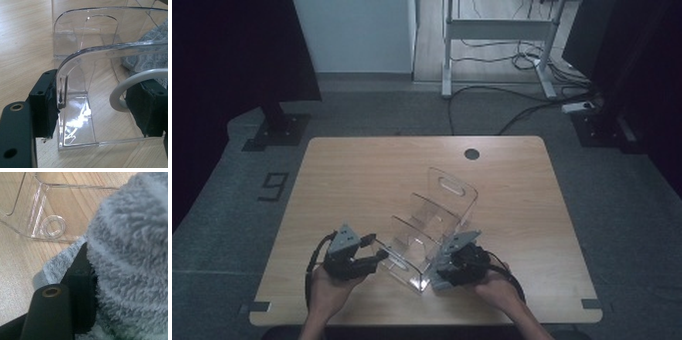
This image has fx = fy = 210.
What's the camera depth reading for the surface at (57, 248)? (Unit: cm) Approximately 14.5 cm.
How far away from the viewer does the surface at (143, 259) sit? (Unit: cm) That's 6.7 cm.
How do the surface at (109, 214) and the surface at (58, 276) compare, which is closer to the camera? Closer: the surface at (109, 214)
Verify: the surface at (109, 175) has smaller depth from the camera than the surface at (126, 245). no
Determine the distance from the surface at (126, 245) to the surface at (109, 175). (Unit: cm) Looks like 10.0 cm.
The surface at (161, 230) is how far from the camera? (Unit: cm) The depth is 6.2 cm.
how far apart the surface at (161, 230) and the surface at (143, 259)
(Unit: cm) roughly 1.1 cm
How far off is the surface at (57, 248) from the surface at (58, 276)? (Unit: cm) Best guess: 3.6 cm.
